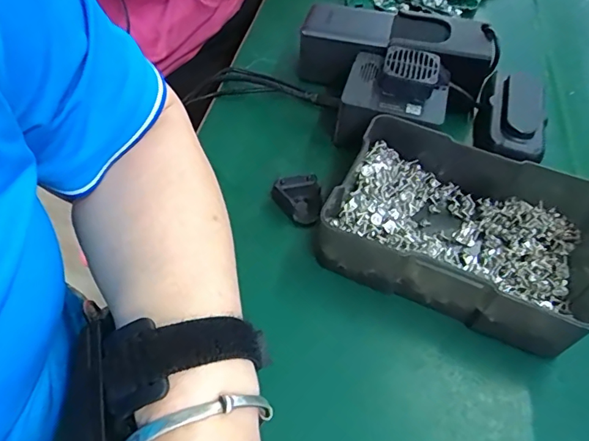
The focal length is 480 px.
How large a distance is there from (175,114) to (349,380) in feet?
0.63

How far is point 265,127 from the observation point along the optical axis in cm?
40.1

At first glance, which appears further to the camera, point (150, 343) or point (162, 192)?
point (162, 192)

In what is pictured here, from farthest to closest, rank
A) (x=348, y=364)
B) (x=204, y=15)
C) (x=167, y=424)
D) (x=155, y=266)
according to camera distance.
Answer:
(x=204, y=15), (x=348, y=364), (x=155, y=266), (x=167, y=424)

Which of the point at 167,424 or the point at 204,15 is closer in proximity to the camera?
the point at 167,424

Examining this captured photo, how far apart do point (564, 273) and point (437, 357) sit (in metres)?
0.10

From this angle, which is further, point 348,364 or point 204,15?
point 204,15

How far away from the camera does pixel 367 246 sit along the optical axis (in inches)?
11.04

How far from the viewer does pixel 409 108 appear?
36.1 cm

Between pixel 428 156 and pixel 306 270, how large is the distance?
0.411 feet

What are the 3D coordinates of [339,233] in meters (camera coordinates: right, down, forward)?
(0.026, 0.007, 0.281)

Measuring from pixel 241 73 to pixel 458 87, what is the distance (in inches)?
7.29

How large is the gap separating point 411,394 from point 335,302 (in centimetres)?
7.0

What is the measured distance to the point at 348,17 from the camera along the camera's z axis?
0.41 m

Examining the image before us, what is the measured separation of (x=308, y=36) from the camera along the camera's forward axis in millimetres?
403

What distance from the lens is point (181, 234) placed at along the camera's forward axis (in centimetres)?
23.9

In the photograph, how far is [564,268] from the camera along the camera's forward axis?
314mm

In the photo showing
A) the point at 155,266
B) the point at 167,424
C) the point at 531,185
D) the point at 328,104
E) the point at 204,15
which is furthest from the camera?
the point at 204,15

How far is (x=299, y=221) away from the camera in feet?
1.11

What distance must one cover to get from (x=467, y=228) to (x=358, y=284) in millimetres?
94

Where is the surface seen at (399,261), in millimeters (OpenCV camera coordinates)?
(60, 23, 276)

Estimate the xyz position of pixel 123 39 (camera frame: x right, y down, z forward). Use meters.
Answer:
(-0.094, -0.100, 0.264)

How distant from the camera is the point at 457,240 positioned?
33.3 cm
